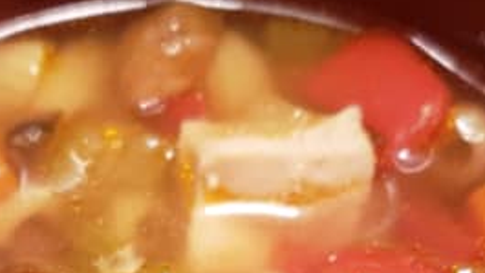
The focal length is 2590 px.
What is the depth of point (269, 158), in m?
0.287
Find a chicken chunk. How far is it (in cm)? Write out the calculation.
Pixel: (280, 158)
Edge pixels: (187, 160), (374, 154)
Size in the image = √((374 − 187)² + (160 − 154)²) = 187 px
True size ≈ 2.1 cm
Distance from the camera = focal length × true size / size in the image = 2590 × 2.1 / 187 = 29.1 cm
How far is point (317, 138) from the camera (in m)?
0.288
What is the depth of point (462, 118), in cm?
29.7
